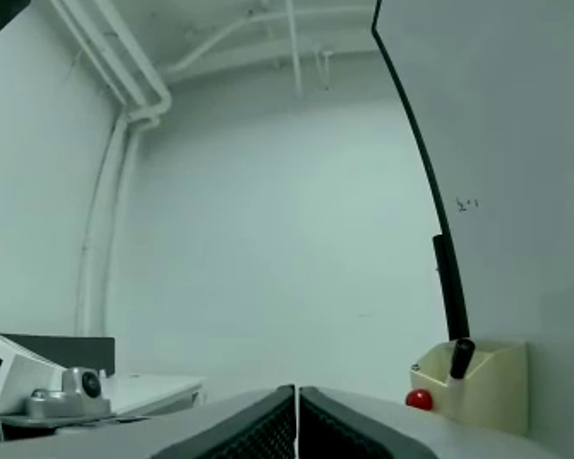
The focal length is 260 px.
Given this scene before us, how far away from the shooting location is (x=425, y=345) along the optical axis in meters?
1.475

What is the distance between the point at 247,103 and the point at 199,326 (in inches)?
77.06

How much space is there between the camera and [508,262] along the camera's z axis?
0.249 metres

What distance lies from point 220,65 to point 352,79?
1258 millimetres

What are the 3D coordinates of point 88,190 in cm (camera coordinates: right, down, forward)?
(-147.2, -31.0, 166.6)

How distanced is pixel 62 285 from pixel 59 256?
190 millimetres

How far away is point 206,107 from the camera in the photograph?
7.735ft

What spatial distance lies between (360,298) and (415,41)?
148.2 cm

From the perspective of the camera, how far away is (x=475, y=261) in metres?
0.312

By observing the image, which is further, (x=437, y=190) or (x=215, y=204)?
(x=215, y=204)

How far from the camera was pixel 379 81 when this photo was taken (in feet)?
7.281

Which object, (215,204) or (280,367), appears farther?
(215,204)

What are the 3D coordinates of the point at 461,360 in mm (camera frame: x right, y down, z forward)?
(162, 119, 194)

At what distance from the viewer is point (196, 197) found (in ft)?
6.612

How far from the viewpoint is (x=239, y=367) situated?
1.573 m

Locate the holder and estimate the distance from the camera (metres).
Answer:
(484, 386), 0.191 metres

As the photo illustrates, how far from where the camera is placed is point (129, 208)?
203.0cm

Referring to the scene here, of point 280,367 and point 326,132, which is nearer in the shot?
point 280,367
